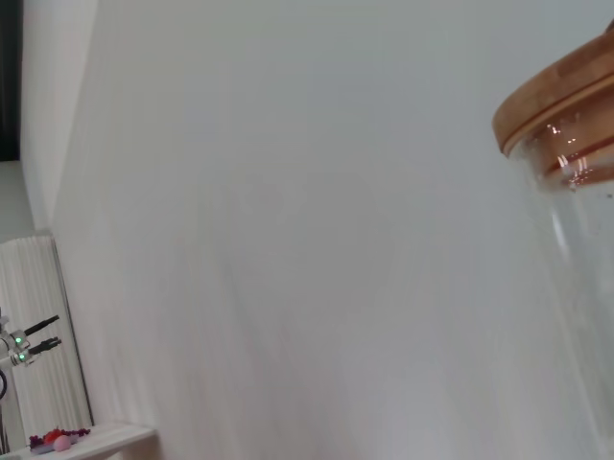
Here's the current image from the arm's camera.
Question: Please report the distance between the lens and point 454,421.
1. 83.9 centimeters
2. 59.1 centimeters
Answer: 2

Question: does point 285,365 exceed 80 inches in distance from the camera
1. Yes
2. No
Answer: 2

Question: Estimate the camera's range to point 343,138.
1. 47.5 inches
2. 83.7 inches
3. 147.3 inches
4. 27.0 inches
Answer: 4

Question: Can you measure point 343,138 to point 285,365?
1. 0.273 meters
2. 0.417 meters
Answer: 2

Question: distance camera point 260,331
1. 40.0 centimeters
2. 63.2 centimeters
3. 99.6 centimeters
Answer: 3

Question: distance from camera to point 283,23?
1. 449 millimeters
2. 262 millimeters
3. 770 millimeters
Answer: 3

